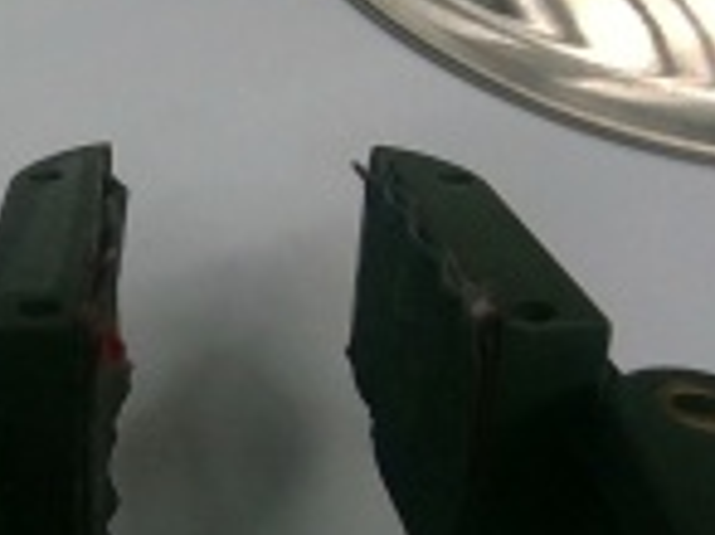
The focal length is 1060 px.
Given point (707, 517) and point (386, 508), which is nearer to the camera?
point (707, 517)

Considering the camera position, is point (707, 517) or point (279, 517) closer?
point (707, 517)

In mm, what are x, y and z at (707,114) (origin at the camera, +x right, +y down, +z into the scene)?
(45, -21, 150)

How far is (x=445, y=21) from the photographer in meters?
0.150

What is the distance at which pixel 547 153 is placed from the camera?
0.145m

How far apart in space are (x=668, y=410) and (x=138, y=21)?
3.98 inches

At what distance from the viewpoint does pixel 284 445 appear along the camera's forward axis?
116 mm

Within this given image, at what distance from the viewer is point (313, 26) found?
15.0 centimetres

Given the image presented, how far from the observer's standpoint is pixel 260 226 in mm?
131

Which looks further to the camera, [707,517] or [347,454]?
[347,454]

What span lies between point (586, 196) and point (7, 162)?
74 millimetres

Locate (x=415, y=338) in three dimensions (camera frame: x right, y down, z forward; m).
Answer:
(0.004, 0.005, 0.082)

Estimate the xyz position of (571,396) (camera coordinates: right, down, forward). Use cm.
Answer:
(1.3, 0.8, 7.2)

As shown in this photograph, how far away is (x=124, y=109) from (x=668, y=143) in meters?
0.071

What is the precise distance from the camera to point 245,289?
12.6 centimetres

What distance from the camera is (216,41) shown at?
146 millimetres

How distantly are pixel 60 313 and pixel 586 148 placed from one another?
9.5cm

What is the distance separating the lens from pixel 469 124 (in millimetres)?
146

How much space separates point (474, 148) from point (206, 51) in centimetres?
3.8

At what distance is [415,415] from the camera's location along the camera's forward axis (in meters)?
0.082
